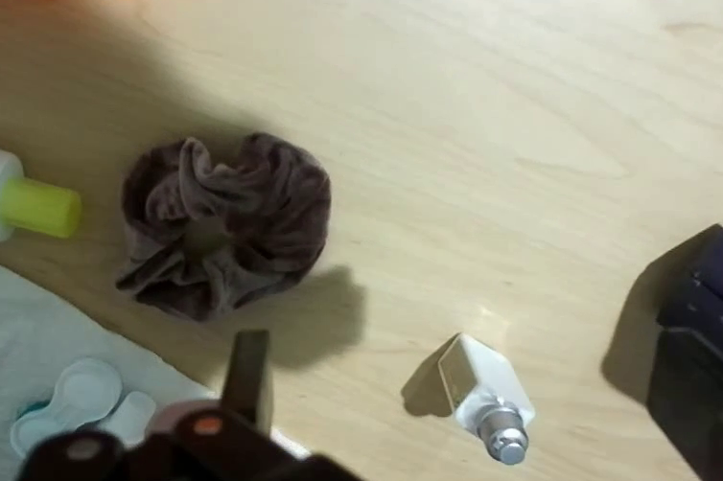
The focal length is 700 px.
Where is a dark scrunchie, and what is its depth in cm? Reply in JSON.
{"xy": [224, 218], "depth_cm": 29.0}
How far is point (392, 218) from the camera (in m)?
0.332
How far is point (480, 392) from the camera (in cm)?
31.2
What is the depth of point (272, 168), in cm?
29.8
